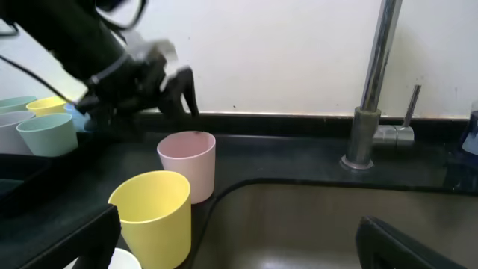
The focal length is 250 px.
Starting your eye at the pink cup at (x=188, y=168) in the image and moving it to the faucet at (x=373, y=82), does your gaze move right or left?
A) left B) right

B)

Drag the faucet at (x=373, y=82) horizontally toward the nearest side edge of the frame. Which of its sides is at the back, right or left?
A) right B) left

B)

